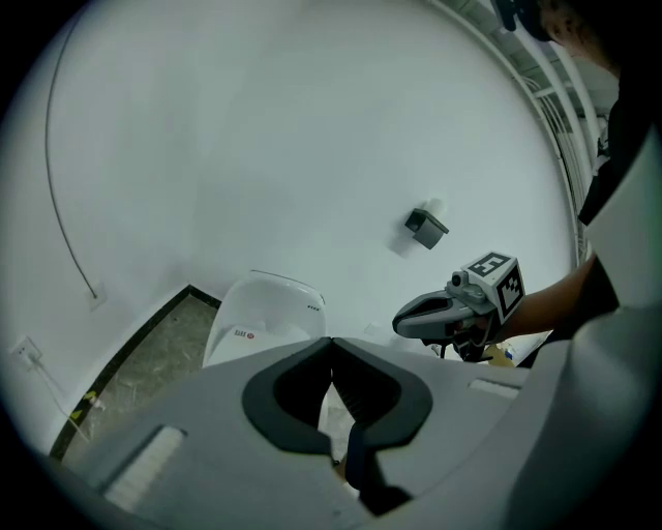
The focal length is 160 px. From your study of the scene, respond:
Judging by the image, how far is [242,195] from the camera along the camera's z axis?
2.252 ft

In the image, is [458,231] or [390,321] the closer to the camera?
[458,231]

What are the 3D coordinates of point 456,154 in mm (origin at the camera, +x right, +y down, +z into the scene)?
(675, -590, 615)

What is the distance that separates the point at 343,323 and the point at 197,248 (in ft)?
3.444

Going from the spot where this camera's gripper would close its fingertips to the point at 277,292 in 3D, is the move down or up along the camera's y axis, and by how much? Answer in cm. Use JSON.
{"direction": "down", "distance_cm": 5.5}

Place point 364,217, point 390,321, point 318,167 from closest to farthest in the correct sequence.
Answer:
point 318,167 → point 364,217 → point 390,321

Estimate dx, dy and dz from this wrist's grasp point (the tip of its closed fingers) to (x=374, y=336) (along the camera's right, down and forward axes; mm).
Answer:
(301, 491, 949)

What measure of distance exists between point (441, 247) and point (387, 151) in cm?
61.6

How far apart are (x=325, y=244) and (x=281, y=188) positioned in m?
0.350

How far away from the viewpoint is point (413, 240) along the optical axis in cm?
80.2

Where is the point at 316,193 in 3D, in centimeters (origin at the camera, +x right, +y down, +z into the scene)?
(-7.9, -33.1, 70.3)

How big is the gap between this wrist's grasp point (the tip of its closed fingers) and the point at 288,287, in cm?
47.8

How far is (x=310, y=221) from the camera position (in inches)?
29.59

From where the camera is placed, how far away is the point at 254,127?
1.842 feet

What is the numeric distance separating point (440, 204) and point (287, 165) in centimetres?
76.3

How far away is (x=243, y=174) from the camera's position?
0.649m

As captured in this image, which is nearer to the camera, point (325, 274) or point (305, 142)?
point (305, 142)

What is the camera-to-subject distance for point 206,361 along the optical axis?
0.341m

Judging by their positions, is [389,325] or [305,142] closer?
[305,142]

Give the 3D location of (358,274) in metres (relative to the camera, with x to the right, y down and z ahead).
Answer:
(0.144, 0.068, 0.867)

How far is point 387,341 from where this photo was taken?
1.085m

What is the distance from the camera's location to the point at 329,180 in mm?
682

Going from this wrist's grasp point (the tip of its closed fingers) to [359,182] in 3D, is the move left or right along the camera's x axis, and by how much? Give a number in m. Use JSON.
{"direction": "right", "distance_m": 0.119}

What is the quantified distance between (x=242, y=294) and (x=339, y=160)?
692 mm

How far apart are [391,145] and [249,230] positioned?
2.713 ft

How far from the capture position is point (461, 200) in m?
0.713

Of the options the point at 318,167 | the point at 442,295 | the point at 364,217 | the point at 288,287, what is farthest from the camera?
the point at 364,217
